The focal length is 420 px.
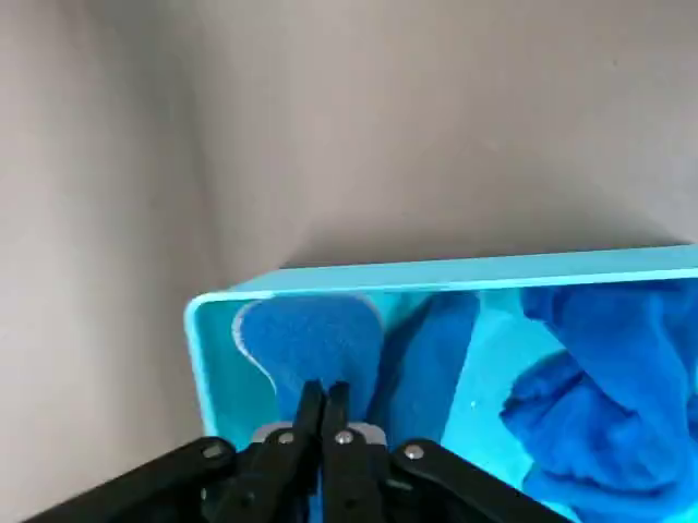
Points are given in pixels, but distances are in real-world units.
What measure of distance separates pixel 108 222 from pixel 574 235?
1.123 feet

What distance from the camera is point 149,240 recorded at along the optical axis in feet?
1.072

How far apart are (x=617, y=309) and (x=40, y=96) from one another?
1.399 feet

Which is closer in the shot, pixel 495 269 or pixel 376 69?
pixel 495 269

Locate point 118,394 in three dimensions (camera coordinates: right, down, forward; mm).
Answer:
(-200, 110, 360)

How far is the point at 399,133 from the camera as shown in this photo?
28.4 cm

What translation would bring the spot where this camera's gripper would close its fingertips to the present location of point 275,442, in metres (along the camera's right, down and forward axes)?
(-0.011, -0.006, -0.049)

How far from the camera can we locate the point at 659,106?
0.258 m

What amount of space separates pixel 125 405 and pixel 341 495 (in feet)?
1.143

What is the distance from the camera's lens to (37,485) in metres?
0.395

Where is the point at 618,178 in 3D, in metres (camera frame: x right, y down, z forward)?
(0.172, -0.057, 0.269)

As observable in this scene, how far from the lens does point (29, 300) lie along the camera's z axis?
1.162ft

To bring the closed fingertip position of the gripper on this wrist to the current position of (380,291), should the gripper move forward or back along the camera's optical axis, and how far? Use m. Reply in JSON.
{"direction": "forward", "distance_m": 0.054}

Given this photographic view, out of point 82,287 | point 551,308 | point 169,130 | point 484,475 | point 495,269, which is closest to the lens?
point 484,475

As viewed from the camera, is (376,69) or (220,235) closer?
(376,69)

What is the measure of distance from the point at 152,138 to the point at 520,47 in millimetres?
261

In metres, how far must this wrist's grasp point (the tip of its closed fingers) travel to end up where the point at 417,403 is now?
0.076

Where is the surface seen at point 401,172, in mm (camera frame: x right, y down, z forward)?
(35, -65, 289)

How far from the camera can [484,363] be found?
0.976 feet

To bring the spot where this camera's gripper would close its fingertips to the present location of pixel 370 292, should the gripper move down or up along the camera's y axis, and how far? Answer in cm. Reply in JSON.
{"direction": "up", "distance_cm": 3.8}

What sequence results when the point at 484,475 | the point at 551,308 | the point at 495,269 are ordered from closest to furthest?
the point at 484,475 → the point at 495,269 → the point at 551,308

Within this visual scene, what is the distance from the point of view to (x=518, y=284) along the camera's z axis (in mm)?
206

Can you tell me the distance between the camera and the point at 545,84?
0.265 meters

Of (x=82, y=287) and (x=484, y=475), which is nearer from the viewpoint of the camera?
(x=484, y=475)

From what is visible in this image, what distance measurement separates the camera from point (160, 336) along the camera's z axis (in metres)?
0.343

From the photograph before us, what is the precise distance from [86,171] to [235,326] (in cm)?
25.0

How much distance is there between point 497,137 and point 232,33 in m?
0.192
